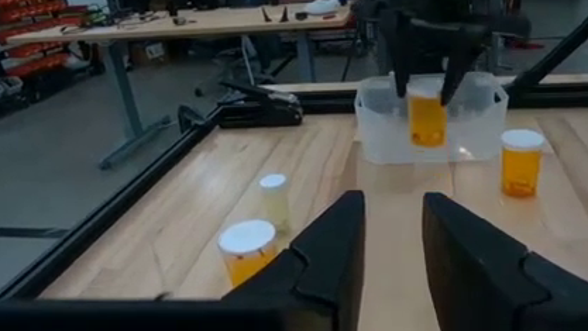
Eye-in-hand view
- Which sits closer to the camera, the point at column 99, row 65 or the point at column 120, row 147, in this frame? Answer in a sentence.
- The point at column 99, row 65 and the point at column 120, row 147 differ in depth, and the closer of them is the point at column 120, row 147.
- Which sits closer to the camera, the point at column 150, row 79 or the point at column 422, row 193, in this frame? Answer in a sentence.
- The point at column 150, row 79 and the point at column 422, row 193 differ in depth, and the closer of them is the point at column 422, row 193.
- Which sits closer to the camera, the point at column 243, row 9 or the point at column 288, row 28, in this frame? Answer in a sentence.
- The point at column 243, row 9 and the point at column 288, row 28 differ in depth, and the closer of them is the point at column 288, row 28.
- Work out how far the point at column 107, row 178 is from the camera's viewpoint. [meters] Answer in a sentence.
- The point at column 107, row 178 is at a depth of 2.68 m.
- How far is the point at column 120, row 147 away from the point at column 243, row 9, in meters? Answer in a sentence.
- From the point at column 120, row 147 to the point at column 243, row 9 it is 1.11 m.
